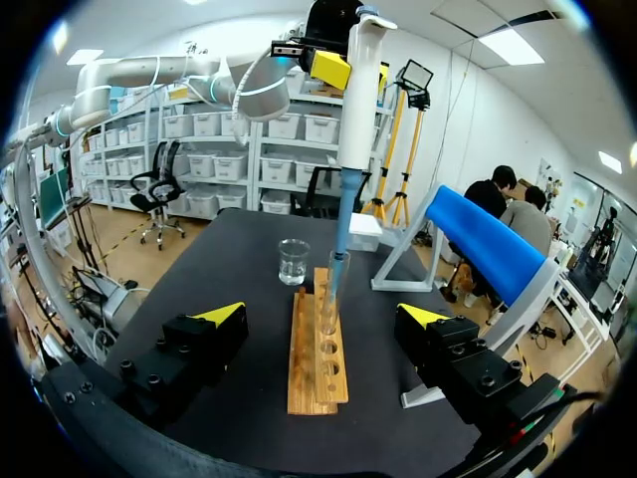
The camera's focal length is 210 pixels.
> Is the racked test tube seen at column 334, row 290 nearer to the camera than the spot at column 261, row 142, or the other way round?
The racked test tube seen at column 334, row 290
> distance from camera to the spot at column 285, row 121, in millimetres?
1601 mm
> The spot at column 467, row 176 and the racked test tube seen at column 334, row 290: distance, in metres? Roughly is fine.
2.97 m
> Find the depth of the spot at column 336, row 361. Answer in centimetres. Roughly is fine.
21 cm
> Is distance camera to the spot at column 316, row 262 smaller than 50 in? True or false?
True
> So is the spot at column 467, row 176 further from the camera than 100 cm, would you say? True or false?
True
